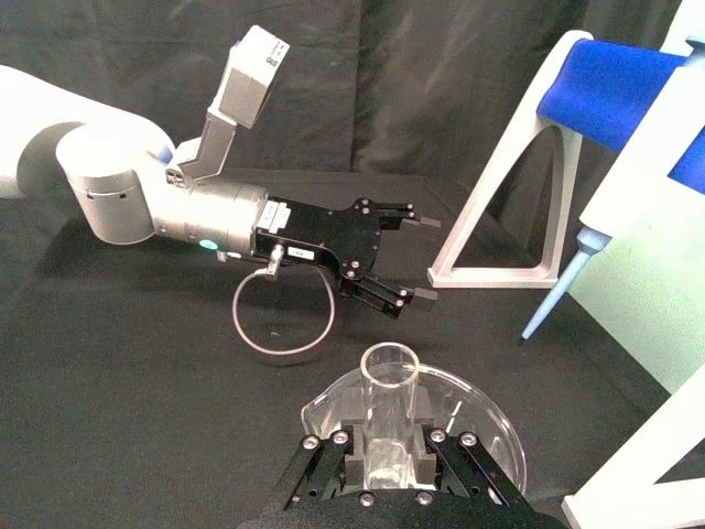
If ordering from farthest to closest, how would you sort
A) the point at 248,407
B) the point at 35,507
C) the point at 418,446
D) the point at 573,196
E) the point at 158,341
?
the point at 573,196
the point at 158,341
the point at 248,407
the point at 35,507
the point at 418,446

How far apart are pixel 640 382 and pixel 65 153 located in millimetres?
533

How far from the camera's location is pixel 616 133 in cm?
31.8

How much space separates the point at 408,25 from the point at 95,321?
599 millimetres

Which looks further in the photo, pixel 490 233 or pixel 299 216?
pixel 490 233

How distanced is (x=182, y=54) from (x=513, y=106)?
1.780ft

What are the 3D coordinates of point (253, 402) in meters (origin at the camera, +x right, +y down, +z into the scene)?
(-0.077, 0.108, 0.339)

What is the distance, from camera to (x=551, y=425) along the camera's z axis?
362mm

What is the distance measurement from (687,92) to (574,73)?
0.143m

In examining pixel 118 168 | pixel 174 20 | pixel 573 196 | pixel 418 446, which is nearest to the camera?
pixel 418 446

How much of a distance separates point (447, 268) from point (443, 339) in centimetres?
10.0

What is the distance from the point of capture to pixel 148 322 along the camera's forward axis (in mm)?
400

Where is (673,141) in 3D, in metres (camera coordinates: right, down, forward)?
(0.191, -0.073, 0.255)

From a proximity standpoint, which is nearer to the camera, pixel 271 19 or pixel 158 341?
pixel 158 341

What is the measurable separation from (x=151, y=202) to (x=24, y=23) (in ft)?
1.690

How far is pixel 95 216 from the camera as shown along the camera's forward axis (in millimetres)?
336

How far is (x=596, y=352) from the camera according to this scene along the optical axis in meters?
0.447

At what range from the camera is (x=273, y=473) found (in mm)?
292

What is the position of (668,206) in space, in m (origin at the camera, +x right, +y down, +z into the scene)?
(0.511, -0.095, 0.695)

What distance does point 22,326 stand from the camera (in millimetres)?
377

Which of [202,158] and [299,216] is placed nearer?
[202,158]

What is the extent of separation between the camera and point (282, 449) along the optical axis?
30.8cm

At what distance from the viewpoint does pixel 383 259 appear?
0.547m
